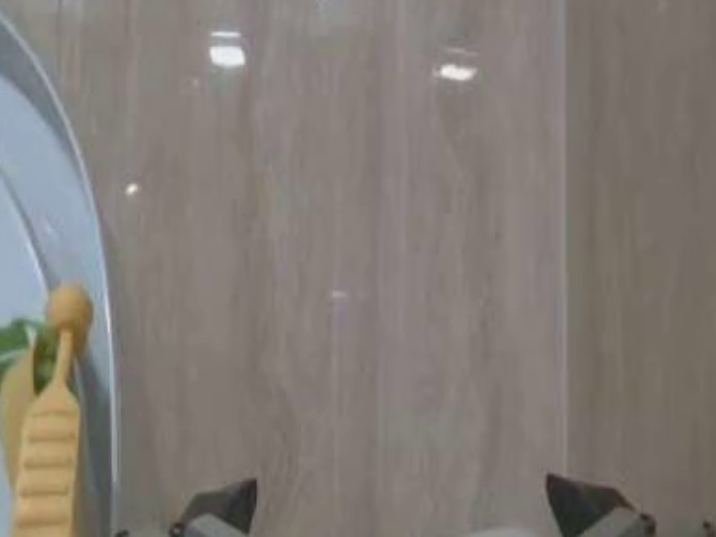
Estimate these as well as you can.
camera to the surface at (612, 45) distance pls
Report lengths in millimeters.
510 millimeters

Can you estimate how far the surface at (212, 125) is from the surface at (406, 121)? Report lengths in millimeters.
189 millimeters

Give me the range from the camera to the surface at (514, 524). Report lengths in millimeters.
567 millimeters

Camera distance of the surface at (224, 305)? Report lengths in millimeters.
584 millimeters

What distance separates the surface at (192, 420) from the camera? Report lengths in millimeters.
571 millimeters

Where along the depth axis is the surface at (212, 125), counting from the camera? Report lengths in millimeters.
598 millimeters

